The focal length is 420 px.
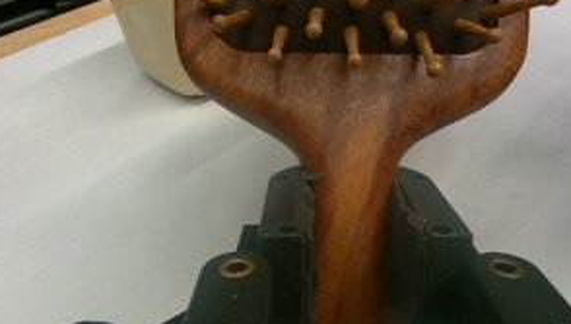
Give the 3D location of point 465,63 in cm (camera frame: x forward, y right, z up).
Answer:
(9.0, 3.9, 2.1)

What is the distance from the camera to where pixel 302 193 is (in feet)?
0.280

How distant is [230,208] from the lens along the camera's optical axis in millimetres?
224

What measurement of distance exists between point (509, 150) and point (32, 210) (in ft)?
0.891

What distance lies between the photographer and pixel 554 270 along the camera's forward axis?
18.0 cm

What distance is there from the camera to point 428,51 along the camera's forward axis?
85 mm

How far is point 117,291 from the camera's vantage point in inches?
7.57

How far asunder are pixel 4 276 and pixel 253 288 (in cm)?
19.3

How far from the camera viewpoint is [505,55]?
8.9cm

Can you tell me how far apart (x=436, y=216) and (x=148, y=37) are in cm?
24.7

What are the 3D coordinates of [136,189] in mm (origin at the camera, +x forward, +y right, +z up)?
(241, -83, -16)

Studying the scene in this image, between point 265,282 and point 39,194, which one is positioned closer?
point 265,282

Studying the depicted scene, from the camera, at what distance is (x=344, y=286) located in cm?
8.4

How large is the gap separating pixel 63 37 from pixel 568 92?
1.340ft

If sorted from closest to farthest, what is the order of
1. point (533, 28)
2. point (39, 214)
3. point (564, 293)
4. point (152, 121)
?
point (564, 293) → point (39, 214) → point (152, 121) → point (533, 28)

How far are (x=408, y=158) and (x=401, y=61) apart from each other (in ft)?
0.520

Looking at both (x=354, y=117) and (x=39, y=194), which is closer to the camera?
(x=354, y=117)

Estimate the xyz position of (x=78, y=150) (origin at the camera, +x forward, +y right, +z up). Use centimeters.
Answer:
(27.1, -12.9, 0.7)

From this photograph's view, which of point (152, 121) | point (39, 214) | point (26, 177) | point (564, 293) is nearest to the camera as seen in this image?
point (564, 293)

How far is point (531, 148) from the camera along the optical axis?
0.239m

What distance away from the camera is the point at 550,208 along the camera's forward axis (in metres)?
0.206

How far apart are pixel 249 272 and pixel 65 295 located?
0.533 feet

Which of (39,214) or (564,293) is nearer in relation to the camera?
(564,293)
